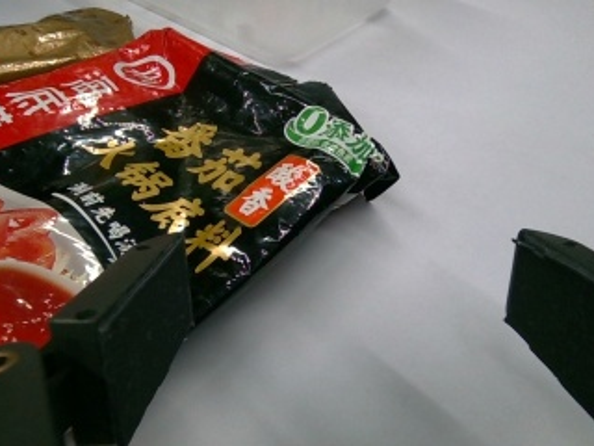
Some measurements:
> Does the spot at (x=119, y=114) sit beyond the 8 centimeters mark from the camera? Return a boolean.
True
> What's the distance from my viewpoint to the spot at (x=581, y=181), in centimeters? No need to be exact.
18 centimeters
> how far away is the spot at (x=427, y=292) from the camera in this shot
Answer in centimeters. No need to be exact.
14 centimeters
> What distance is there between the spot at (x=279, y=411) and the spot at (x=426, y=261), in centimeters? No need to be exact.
8 centimeters
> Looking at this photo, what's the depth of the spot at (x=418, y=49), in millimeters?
260 millimeters
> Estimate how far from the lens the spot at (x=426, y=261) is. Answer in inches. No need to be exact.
6 inches
